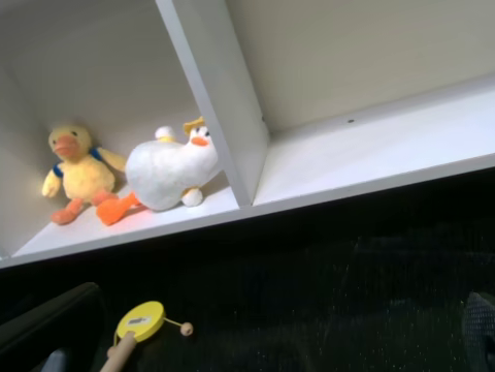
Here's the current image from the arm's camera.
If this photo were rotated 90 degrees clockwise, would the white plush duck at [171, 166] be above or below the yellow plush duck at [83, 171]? below
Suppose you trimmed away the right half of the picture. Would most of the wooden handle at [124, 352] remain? yes
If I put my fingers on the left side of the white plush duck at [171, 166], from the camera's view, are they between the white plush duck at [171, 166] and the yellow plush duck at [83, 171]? yes
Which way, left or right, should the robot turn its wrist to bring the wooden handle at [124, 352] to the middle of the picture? left
